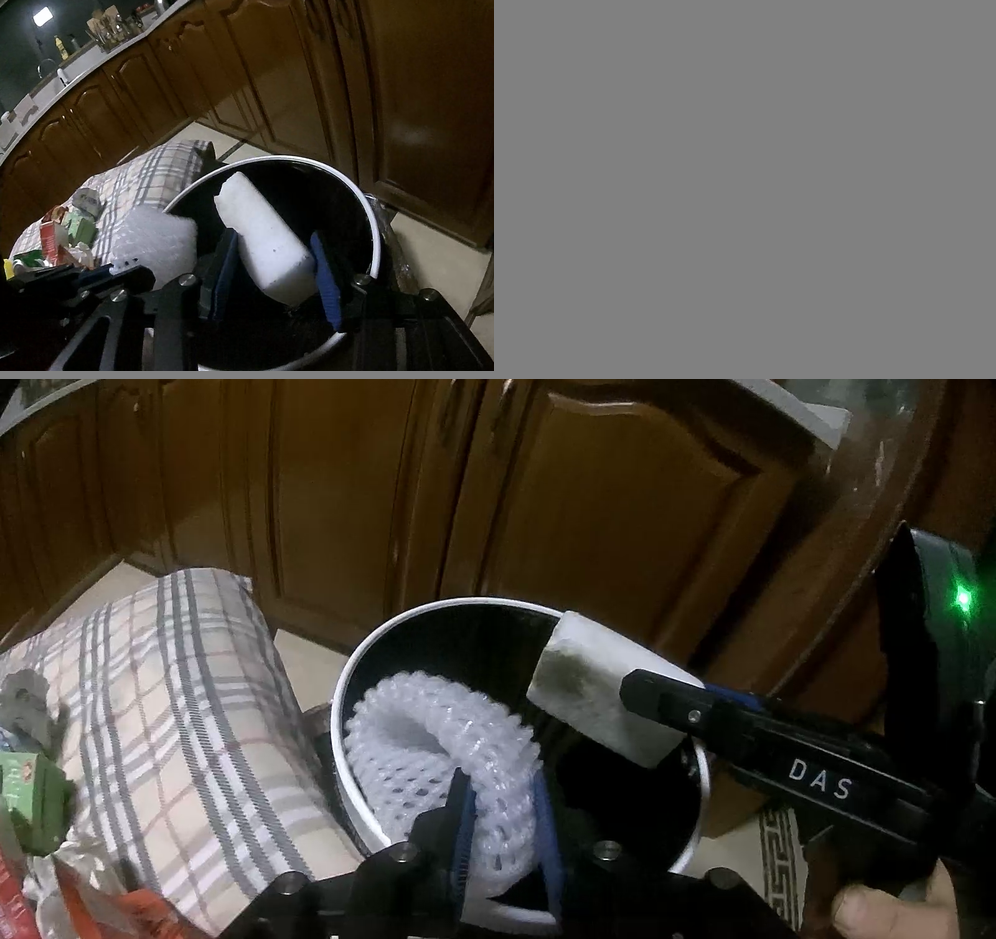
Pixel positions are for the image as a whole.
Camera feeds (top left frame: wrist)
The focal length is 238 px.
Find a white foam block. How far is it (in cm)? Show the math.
Location: (267, 240)
Edge pixels: (242, 260), (286, 223)
Span in the image = sqrt((286 - 242)^2 + (260 - 223)^2) = 57 px
Real span: about 2.9 cm
Depth = focal length * real span / span in the image = 238 * 2.9 / 57 = 12.1 cm
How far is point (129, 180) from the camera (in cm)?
32.8
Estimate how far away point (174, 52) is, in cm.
100.2
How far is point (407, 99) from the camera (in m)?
0.386
